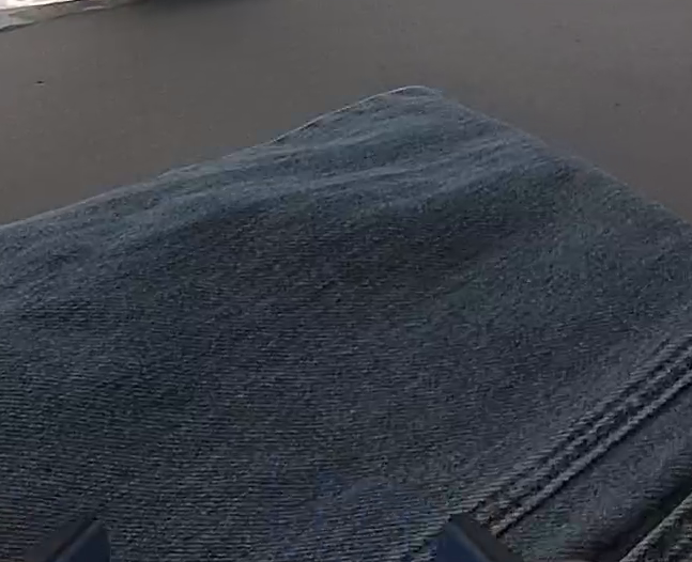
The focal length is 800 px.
Query: how far away is the grey tabletop at (595,45) from the camera in this shot
(in millimeters) Roughly is fine.
Result: About 494 mm.
Query: How far is point (620,75) from me, looking through this camera in millimeters? Roughly is fine.
Result: It's about 466 mm away.
Query: what is distance of point (45,350) to the camera
(in millimeters) Roughly is fine.
Result: That's 192 mm.
Query: how far between point (223,463) and the grey tabletop at (595,45)
(in millimeters) Roughly is fine.
Result: Just about 421 mm.
Query: Please determine how far apart point (149,150) and point (620,75) are. (in millimeters) Roughly is fine.
Result: Straight line: 288 mm.
Query: Which of point (325,2) and point (633,534) is at the greater distance from the camera?
Result: Looks like point (325,2).
